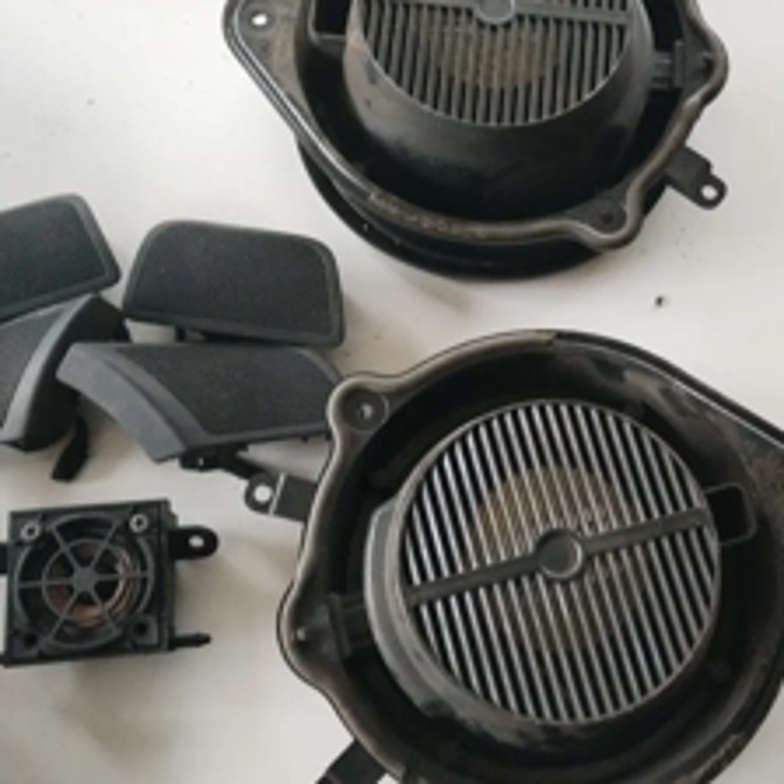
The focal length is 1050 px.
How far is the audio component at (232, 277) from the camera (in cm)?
48.3
